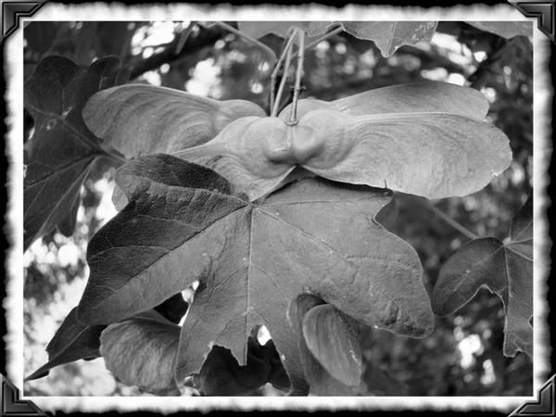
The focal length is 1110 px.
Prompt: How far from the camera would you say the maple leaf near [247, 258] is? (in cm) Number only.
Response: 16.2

